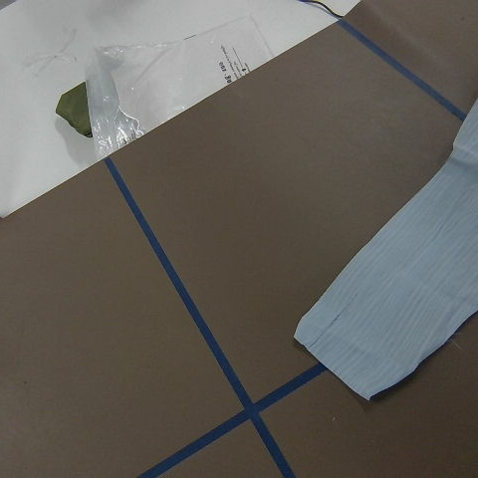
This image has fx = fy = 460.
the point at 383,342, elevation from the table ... 0.0 in
